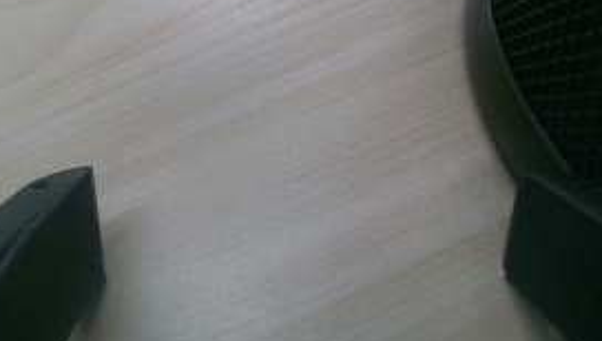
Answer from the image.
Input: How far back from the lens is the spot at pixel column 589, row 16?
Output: Approximately 8.7 centimeters
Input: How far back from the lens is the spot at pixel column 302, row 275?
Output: Approximately 10.3 centimeters
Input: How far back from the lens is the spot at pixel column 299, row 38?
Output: Approximately 13.2 centimeters
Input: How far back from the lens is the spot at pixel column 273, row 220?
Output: Approximately 10.8 centimeters
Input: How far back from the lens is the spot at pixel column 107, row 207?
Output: Approximately 10.6 centimeters
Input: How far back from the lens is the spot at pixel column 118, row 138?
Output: Approximately 11.3 centimeters
